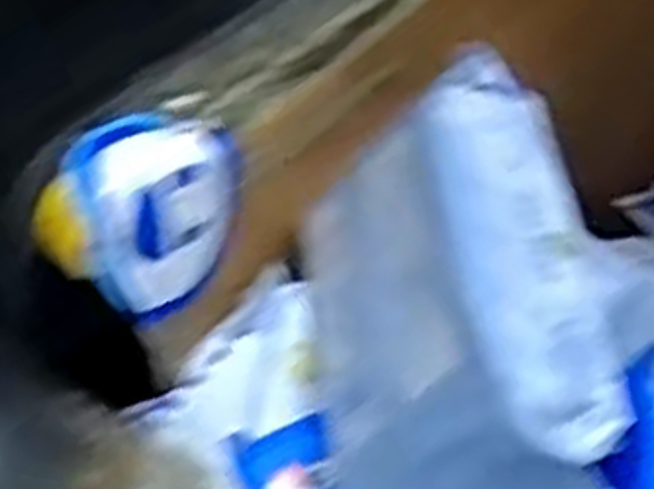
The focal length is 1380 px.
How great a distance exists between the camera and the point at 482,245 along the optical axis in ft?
1.73

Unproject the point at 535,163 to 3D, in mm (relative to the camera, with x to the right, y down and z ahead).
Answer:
(88, -34, 579)

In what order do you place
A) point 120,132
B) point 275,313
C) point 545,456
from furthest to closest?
point 275,313
point 120,132
point 545,456

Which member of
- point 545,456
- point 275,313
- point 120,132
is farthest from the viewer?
point 275,313

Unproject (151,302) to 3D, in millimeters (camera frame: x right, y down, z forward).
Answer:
(-69, 23, 549)

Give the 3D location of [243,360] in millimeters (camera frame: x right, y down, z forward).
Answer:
(-36, 50, 596)

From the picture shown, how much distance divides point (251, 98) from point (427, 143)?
0.08m

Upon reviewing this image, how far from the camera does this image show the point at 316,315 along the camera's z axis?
1.977 feet

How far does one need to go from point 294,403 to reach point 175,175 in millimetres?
119

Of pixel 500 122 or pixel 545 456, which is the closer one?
pixel 545 456

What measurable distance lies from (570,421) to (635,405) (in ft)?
0.12

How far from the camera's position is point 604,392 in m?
0.51

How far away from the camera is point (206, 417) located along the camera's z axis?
59.0 cm

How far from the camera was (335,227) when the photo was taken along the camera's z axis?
23.69 inches

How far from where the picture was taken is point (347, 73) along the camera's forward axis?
637 millimetres

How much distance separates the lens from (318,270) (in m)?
0.61

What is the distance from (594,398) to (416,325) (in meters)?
0.07

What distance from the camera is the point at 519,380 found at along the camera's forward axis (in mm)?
490

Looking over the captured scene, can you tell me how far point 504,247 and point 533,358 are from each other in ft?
0.17

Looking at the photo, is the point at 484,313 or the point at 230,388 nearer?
the point at 484,313

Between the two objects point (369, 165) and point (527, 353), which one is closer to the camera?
point (527, 353)

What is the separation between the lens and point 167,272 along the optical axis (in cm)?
55.4

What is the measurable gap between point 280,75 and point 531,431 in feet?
0.62
